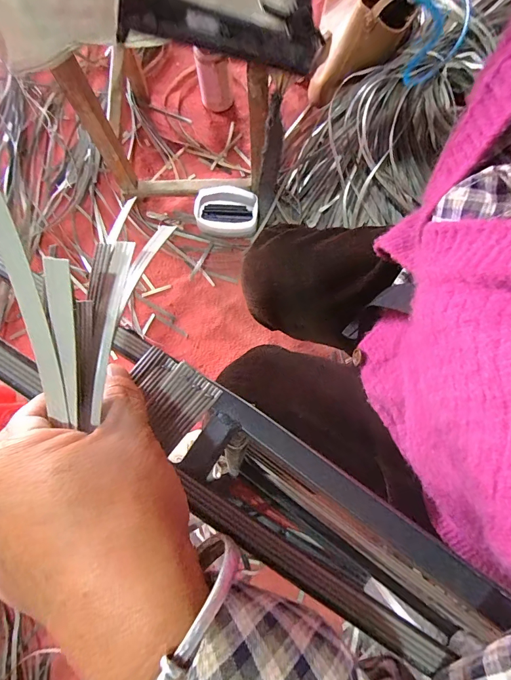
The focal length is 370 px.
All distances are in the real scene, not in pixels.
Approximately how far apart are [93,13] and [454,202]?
53.5 cm

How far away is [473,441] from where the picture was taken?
0.478 feet

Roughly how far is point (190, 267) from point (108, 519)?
30.68 inches

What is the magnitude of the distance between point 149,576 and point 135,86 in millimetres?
1114

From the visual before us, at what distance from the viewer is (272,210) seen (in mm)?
853

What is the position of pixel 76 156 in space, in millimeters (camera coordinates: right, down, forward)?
(-454, -467, 915)

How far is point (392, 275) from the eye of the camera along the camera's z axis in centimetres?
40.9

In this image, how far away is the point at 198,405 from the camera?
18.7 cm

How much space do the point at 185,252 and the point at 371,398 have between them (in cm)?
66.3

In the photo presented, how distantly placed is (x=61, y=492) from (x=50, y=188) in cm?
101.1

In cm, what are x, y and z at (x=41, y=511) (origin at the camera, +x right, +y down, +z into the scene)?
(-6.5, 5.2, 11.2)

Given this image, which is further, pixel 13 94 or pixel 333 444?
pixel 13 94

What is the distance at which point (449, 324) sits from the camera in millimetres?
171

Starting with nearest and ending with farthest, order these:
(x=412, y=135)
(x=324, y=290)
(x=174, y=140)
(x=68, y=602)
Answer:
(x=68, y=602), (x=324, y=290), (x=412, y=135), (x=174, y=140)

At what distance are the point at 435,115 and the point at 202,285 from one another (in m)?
0.649

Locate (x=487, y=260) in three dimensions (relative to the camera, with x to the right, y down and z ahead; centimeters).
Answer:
(10.4, -3.6, 16.3)

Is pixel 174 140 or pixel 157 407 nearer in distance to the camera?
pixel 157 407

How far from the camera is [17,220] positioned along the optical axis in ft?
3.007

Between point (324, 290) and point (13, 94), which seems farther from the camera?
point (13, 94)

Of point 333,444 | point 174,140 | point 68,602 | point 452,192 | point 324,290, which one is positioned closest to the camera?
point 68,602

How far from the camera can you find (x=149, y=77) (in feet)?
3.017

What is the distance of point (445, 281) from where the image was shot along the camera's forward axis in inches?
7.43

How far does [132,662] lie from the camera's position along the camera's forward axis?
0.100 metres
